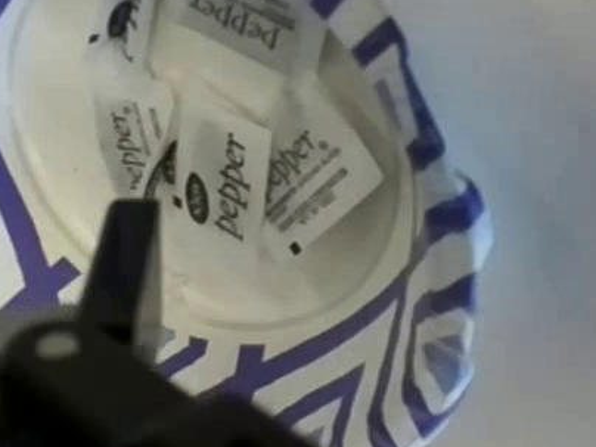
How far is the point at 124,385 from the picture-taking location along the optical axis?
10.9 centimetres

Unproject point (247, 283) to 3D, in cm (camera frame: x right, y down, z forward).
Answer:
(-1.1, 1.3, 24.2)

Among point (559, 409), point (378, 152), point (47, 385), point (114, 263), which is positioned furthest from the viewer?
point (559, 409)

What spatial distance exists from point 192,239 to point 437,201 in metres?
0.078

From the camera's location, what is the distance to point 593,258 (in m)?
0.219

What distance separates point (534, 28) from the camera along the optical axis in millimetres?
201

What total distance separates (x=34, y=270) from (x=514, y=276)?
11.2 cm

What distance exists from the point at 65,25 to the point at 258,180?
0.055 m

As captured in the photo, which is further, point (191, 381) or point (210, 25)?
point (191, 381)

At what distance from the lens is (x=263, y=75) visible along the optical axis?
22.1 centimetres

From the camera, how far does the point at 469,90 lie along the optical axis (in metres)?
0.213

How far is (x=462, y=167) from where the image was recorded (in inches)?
8.71

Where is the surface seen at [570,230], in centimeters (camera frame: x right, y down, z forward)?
(5.4, 0.1, 21.9)

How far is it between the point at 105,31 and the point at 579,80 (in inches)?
3.93

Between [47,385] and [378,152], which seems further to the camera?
[378,152]

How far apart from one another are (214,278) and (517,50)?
0.281 feet

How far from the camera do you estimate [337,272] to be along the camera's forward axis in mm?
232

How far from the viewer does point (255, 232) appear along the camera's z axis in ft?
0.777

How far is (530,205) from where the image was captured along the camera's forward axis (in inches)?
8.64

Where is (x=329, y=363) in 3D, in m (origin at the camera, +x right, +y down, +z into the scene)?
(0.006, 0.029, 0.232)

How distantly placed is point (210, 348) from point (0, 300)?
0.176 feet

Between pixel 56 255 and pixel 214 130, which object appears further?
pixel 56 255

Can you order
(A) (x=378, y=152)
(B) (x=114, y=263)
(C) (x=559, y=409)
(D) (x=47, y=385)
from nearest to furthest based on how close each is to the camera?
(D) (x=47, y=385) < (B) (x=114, y=263) < (A) (x=378, y=152) < (C) (x=559, y=409)
